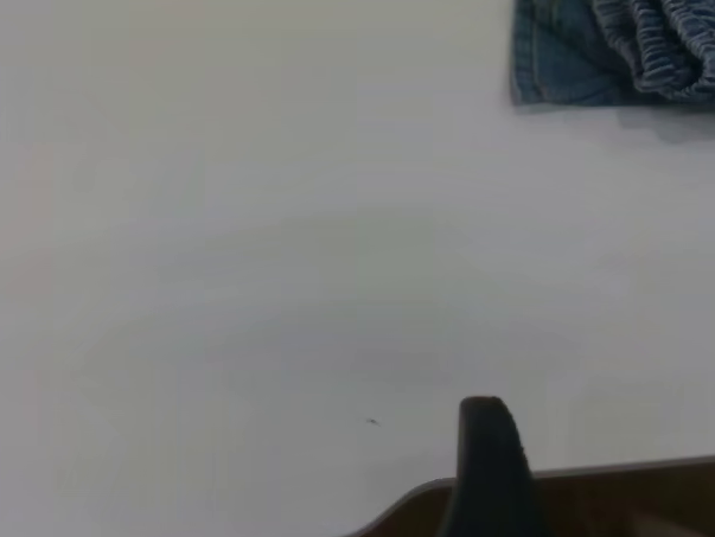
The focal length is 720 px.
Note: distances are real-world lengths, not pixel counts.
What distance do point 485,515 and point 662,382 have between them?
1.123 ft

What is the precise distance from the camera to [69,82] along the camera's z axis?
1.733 ft

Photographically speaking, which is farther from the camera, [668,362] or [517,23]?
[517,23]

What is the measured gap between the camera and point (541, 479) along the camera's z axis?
36.4 centimetres

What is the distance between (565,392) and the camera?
393 mm

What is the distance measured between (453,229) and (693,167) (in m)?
0.163

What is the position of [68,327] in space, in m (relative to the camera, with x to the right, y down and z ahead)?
(-0.166, 0.034, 0.421)

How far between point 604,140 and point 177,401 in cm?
31.9

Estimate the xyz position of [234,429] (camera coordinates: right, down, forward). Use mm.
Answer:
(-65, 86, 386)

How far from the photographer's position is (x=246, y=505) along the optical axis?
363mm

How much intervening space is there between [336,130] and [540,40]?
161 mm

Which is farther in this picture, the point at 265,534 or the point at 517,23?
the point at 517,23

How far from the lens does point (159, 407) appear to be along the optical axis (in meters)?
0.394

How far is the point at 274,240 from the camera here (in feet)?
1.483

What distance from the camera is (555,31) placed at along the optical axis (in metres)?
0.526

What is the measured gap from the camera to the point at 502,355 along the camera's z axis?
0.406m

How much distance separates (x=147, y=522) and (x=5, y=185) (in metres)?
0.248

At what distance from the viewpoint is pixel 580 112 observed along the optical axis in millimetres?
501

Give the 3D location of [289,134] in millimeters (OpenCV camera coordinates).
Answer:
(-46, -91, 498)

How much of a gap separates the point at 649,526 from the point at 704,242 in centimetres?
18.2
